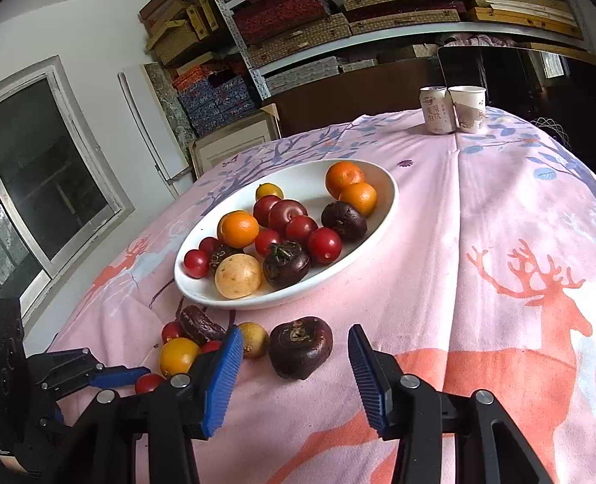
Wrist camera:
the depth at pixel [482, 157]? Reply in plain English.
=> 29.0 cm from the camera.
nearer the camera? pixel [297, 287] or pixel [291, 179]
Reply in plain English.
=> It's pixel [297, 287].
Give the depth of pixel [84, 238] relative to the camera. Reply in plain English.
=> 107.9 cm, roughly.
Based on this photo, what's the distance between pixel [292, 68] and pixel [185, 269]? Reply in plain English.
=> It's about 135.0 cm.
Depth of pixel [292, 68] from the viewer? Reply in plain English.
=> It's 120.1 cm away.
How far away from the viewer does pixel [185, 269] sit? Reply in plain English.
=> I'd say 26.4 cm.
